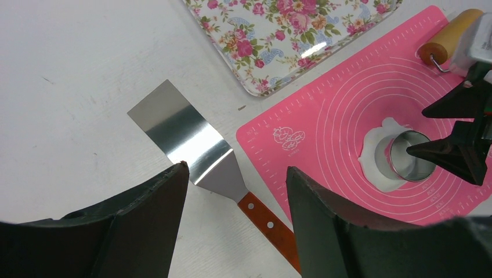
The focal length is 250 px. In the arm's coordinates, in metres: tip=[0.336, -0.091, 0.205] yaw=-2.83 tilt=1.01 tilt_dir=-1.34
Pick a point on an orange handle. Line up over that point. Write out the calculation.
Orange handle: pixel (267, 222)
Going straight down, the gripper lands at: (222, 170)
Offset right in the image ≈ 0.049 m
Offset up in the image ≈ -0.057 m
Image right, in the arm's axes = (cos(yaw), sin(yaw)) = (cos(-2.83), sin(-2.83)) = (-0.952, -0.307)
Image up, in the arm's axes = (-sin(yaw), cos(yaw)) = (0.307, -0.952)
Move = offset right × image right + offset up × image up = 0.049 × (-0.952, -0.307) + (-0.057) × (0.307, -0.952) = (-0.064, 0.039) m
Goal = tip + move = (0.336, -0.091) + (-0.064, 0.039) = (0.272, -0.052) m
Distance to move = √((-0.064)² + 0.039²) = 0.075 m
Lined up already (within 0.02 m)? 0.075 ≥ 0.02, so no
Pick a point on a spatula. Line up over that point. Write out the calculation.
Spatula: pixel (165, 115)
Going straight down, the gripper lands at: (222, 170)
Offset right in the image ≈ -0.078 m
Offset up in the image ≈ 0.074 m
Image right, in the arm's axes = (cos(yaw), sin(yaw)) = (cos(-2.83), sin(-2.83)) = (-0.952, -0.307)
Image up, in the arm's axes = (-sin(yaw), cos(yaw)) = (0.307, -0.952)
Move = offset right × image right + offset up × image up = -0.078 × (-0.952, -0.307) + 0.074 × (0.307, -0.952) = (0.097, -0.047) m
Goal = tip + move = (0.336, -0.091) + (0.097, -0.047) = (0.433, -0.138) m
Distance to move = √(0.097² + (-0.047)²) = 0.108 m
Lined up already (within 0.02 m)? 0.108 ≥ 0.02, so no
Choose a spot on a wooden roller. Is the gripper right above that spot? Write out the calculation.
Wooden roller: pixel (440, 47)
Going straight down, the gripper lands at: (222, 170)
Offset right in the image ≈ 0.309 m
Offset up in the image ≈ 0.181 m
Image right, in the arm's axes = (cos(yaw), sin(yaw)) = (cos(-2.83), sin(-2.83)) = (-0.952, -0.307)
Image up, in the arm's axes = (-sin(yaw), cos(yaw)) = (0.307, -0.952)
Move = offset right × image right + offset up × image up = 0.309 × (-0.952, -0.307) + 0.181 × (0.307, -0.952) = (-0.239, -0.267) m
Goal = tip + move = (0.336, -0.091) + (-0.239, -0.267) = (0.097, -0.358) m
Distance to move = √((-0.239)² + (-0.267)²) = 0.358 m
Lined up (within 0.02 m)? 0.358 ≥ 0.02, so no
